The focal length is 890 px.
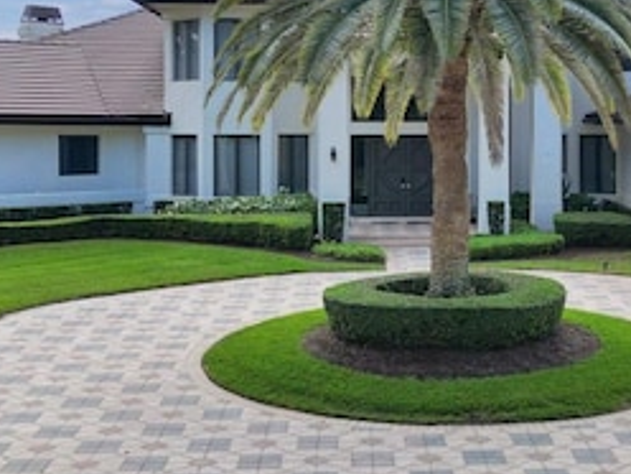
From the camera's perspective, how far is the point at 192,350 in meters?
13.6

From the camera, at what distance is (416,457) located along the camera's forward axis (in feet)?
29.6

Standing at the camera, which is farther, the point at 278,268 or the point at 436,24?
the point at 278,268

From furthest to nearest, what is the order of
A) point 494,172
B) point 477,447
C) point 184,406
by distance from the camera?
point 494,172 > point 184,406 > point 477,447

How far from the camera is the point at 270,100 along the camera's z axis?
13.2 meters

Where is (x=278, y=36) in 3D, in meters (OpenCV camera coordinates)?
(-0.52, -2.89, 12.76)

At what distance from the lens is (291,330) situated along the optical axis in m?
13.9

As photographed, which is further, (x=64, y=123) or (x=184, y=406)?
(x=64, y=123)

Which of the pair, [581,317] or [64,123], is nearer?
[581,317]

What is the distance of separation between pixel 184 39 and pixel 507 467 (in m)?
21.4

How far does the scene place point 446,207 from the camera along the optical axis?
41.5 feet

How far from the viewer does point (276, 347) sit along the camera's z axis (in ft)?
42.2

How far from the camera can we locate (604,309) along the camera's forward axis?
15.2 meters

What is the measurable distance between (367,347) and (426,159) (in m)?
15.2

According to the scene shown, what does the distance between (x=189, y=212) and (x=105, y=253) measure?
3216 millimetres

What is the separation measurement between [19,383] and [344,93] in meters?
14.4

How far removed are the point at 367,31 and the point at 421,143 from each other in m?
14.2

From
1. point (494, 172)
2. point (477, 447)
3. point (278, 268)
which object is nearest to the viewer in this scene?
point (477, 447)

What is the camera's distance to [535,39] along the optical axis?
10.6m

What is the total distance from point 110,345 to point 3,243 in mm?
12215

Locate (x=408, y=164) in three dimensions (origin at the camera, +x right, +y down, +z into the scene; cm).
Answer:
(285, -222, 2682)

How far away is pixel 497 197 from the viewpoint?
78.1ft

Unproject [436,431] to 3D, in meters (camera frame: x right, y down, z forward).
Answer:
(1.32, 2.06, 9.72)
